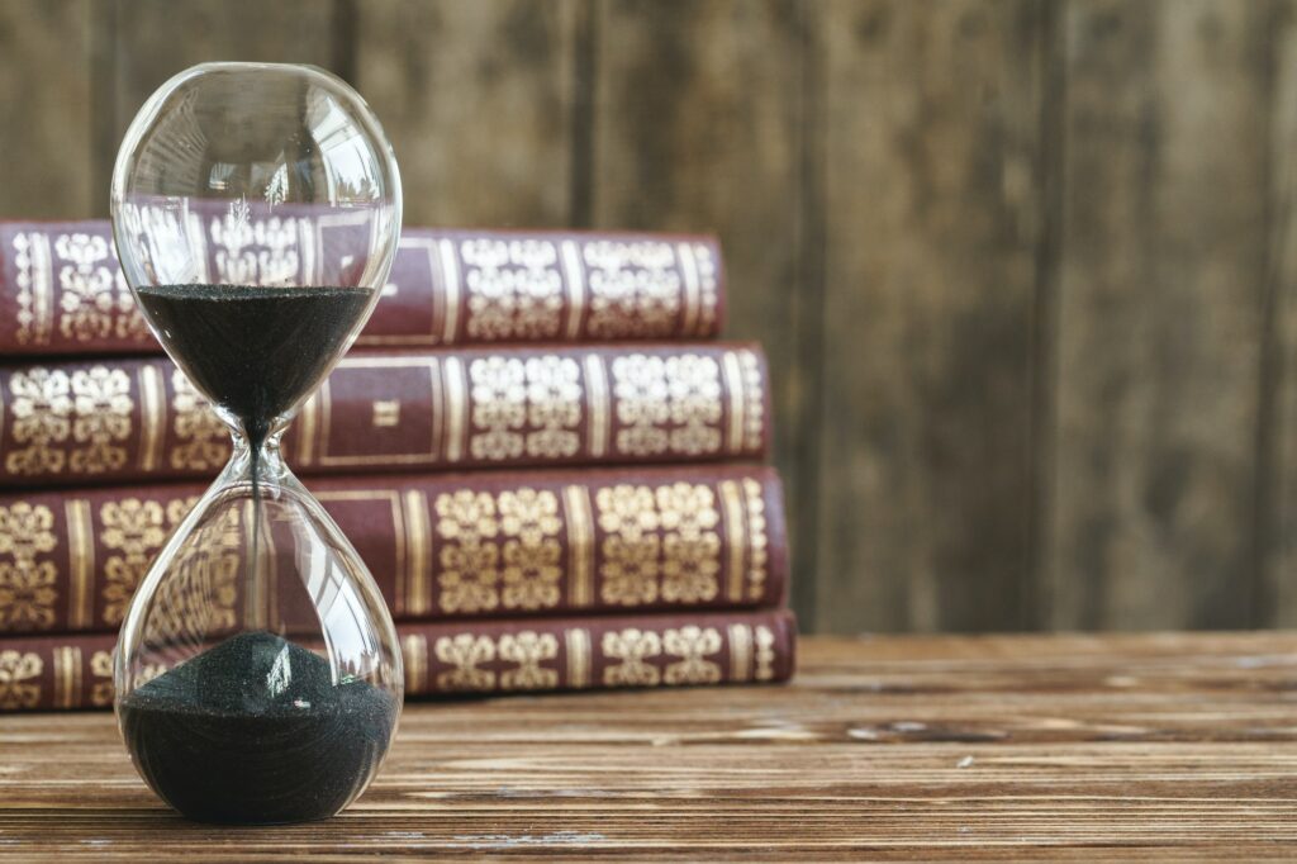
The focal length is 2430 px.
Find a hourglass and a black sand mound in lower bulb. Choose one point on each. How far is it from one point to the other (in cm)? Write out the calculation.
Hourglass: at (257, 343), depth ~ 50.2 cm
Black sand mound in lower bulb: at (257, 734), depth ~ 51.2 cm
Offset across the image ~ 8.2 cm
Depth offset = 51.2 - 50.2 = 1.0 cm
Straight-line distance = sqrt(offset across the image**2 + depth offset**2) = sqrt(8.2**2 + 1.0**2) = 8.3 cm
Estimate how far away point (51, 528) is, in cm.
62.4
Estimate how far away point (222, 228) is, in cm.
50.6
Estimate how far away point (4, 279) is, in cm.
61.3
